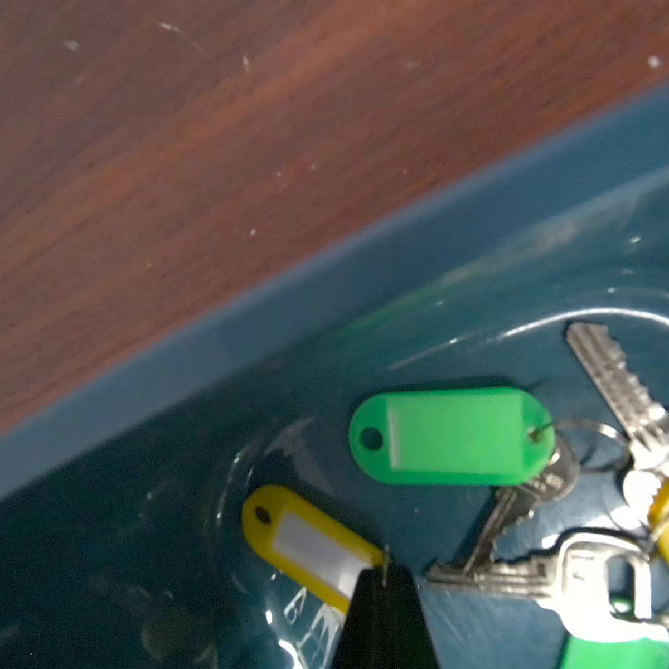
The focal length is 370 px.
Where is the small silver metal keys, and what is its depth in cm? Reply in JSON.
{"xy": [630, 400], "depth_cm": 8.0}
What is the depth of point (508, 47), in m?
0.077
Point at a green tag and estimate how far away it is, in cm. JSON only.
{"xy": [449, 435], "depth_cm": 8.7}
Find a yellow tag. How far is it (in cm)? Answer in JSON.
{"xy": [311, 546], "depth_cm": 9.7}
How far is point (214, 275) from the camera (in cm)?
9.8
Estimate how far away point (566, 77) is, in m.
0.076
